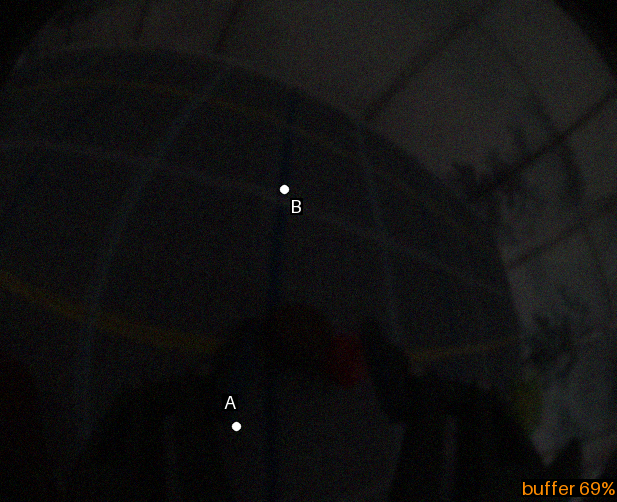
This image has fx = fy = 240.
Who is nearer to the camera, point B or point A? point A
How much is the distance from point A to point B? ~15.8 cm
